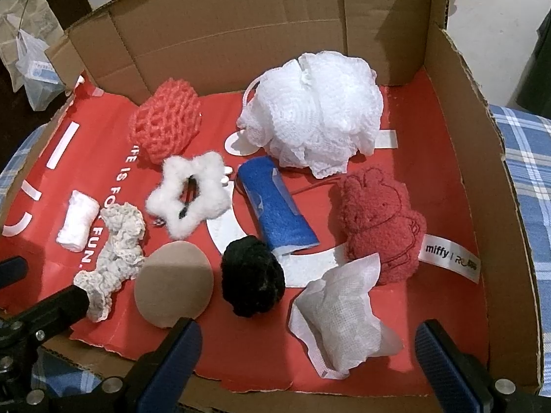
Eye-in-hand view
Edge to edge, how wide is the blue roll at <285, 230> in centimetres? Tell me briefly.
Around 2.4cm, I'd say.

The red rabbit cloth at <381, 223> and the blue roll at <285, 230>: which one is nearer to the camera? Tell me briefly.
the red rabbit cloth

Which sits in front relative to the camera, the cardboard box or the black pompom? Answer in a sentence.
Pretty sure it's the black pompom.

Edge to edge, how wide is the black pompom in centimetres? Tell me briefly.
roughly 3.2cm

